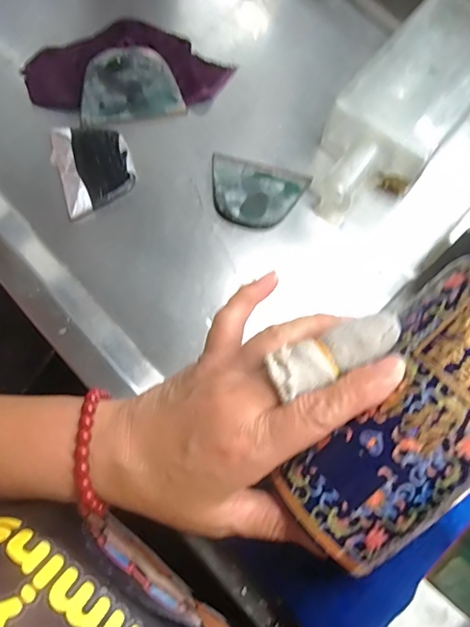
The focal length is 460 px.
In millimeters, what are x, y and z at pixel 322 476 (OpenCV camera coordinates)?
(41, 76, 215)

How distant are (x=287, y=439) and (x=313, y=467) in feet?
0.08

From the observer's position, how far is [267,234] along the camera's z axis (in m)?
0.38

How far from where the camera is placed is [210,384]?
0.23m

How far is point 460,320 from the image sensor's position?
0.706 feet

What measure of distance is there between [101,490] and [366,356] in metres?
0.15

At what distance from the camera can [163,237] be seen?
0.38m

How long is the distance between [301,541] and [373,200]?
0.28 meters

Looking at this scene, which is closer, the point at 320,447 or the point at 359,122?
the point at 320,447

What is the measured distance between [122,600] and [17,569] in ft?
0.16

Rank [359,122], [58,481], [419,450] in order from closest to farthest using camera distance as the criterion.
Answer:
[419,450] < [58,481] < [359,122]

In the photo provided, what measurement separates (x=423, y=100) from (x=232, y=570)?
14.67 inches

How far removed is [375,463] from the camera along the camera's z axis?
20.9cm

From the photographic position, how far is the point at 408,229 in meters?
0.40

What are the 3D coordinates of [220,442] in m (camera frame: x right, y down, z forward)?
(-0.007, 0.059, 0.212)

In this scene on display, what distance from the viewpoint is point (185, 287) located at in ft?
1.18

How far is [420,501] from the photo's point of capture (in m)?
0.21

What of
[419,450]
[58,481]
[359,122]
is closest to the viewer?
[419,450]

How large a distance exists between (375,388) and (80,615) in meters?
0.16

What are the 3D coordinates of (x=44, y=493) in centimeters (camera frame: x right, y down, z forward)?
(-9.8, 9.2, 23.8)

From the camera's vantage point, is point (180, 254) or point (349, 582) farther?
point (180, 254)

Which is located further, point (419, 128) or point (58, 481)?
point (419, 128)

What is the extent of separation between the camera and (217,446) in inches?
8.34
